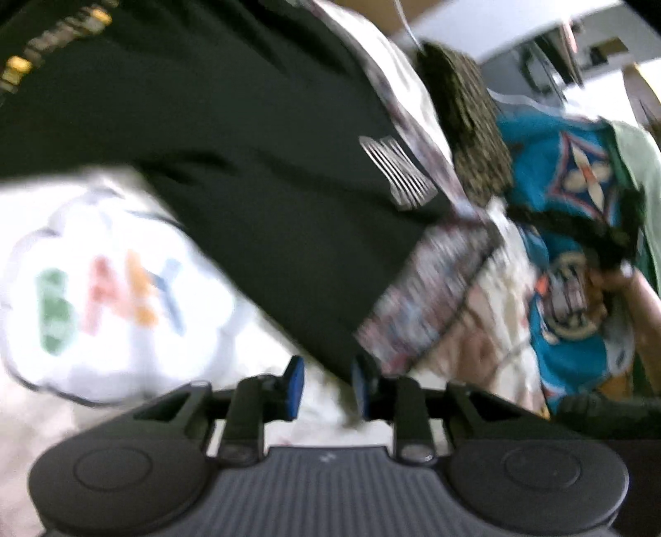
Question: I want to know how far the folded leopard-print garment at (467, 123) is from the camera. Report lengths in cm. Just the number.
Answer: 41.2

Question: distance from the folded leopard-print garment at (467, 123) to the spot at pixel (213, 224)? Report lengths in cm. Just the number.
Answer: 45.4

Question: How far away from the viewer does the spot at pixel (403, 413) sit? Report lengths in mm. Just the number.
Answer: 75

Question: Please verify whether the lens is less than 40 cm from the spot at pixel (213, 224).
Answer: yes

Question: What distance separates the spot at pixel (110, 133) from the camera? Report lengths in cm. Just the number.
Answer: 13.3

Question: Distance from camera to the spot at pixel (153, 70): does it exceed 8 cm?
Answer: yes

